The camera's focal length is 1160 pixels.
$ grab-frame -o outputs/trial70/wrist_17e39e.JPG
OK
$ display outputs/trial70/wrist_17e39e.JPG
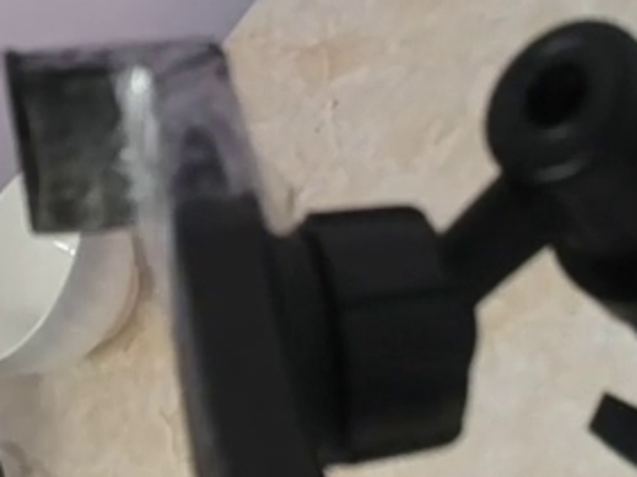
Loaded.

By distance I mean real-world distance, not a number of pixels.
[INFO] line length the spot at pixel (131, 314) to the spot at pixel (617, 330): 297 mm
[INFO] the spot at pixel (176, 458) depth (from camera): 550 mm
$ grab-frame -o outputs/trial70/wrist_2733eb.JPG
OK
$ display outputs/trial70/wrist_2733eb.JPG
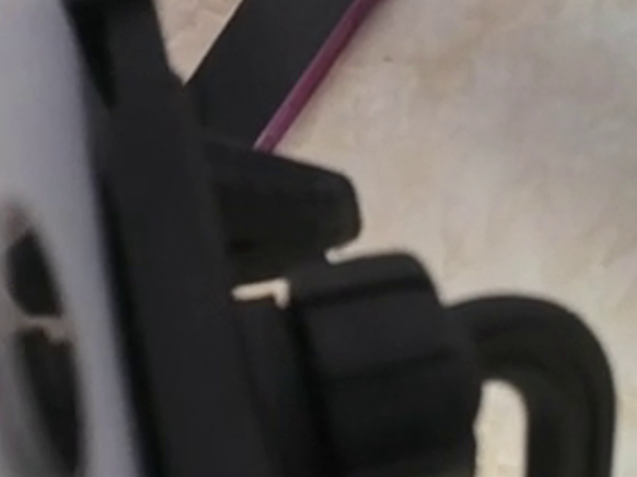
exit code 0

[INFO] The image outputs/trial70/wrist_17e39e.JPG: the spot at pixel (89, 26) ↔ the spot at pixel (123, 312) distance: 186 mm
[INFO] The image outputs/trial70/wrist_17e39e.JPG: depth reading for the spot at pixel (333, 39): 592 mm
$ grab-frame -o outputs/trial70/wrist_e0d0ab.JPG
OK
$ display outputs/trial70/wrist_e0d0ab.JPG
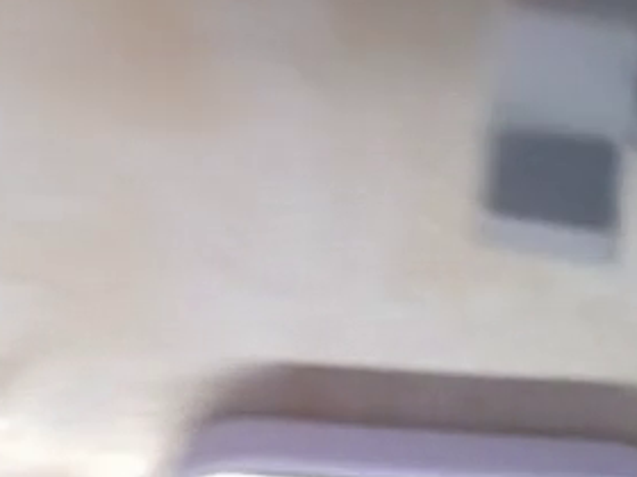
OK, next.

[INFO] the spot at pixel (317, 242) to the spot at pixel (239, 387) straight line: 25 mm
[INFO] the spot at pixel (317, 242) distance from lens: 157 mm
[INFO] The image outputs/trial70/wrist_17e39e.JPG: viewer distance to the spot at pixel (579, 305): 424 mm
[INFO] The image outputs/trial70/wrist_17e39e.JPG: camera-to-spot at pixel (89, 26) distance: 678 mm
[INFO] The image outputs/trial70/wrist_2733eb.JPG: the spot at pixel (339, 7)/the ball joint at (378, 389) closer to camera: the ball joint at (378, 389)
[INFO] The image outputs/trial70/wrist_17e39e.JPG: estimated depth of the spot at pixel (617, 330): 408 mm
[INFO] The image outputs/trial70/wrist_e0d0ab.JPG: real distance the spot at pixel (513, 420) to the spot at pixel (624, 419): 16 mm
